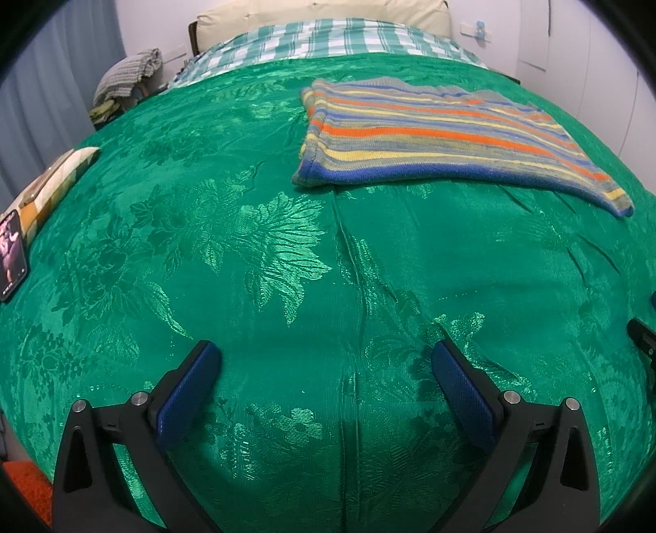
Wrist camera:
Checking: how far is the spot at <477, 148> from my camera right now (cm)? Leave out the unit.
17
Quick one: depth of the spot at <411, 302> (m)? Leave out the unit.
0.10
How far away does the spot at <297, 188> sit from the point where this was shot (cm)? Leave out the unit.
15
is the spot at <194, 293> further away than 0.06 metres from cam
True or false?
True
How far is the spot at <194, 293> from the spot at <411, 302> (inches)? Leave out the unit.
4
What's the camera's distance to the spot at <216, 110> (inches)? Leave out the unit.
11
